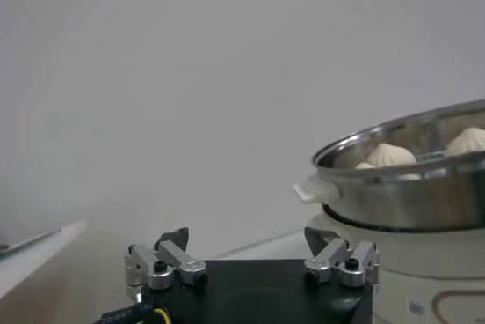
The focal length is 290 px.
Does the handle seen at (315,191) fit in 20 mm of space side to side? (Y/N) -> N.
